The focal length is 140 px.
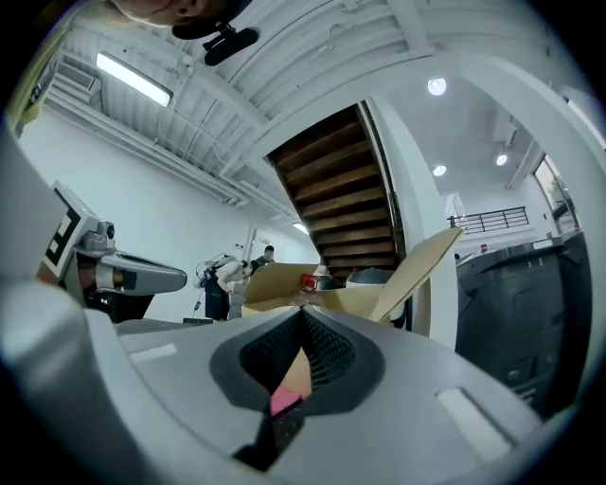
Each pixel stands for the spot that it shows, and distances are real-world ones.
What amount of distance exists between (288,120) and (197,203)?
6.692ft

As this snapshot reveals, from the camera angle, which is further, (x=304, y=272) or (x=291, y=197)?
(x=291, y=197)

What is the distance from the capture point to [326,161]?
1.560 metres

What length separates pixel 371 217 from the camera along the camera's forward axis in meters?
1.714

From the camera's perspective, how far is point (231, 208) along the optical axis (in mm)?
2642

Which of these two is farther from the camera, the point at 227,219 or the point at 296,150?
the point at 227,219

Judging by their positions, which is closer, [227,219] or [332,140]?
[332,140]

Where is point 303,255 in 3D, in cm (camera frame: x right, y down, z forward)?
(-2.3, 51.7, 407.4)

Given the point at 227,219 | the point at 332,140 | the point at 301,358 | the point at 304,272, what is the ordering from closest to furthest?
the point at 301,358 → the point at 304,272 → the point at 332,140 → the point at 227,219

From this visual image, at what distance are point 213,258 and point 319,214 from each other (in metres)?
1.963

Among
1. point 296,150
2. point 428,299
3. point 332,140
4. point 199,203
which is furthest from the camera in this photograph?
point 199,203

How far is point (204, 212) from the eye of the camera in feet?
7.270

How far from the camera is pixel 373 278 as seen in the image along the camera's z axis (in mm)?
1070

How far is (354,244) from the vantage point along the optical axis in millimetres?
2200

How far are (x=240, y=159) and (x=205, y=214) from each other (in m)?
1.239

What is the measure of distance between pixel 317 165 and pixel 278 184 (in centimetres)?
76.1

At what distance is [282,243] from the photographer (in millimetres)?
3547

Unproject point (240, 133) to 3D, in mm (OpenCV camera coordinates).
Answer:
(-839, -1362, 1532)

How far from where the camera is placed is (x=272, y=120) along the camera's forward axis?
118.3 centimetres

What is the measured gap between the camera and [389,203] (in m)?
1.470

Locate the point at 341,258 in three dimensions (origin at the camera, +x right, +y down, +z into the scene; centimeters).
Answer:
(65.2, 36.7, 245.5)

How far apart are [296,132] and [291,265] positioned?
4.512 ft

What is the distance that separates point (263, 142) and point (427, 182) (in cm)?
162.1
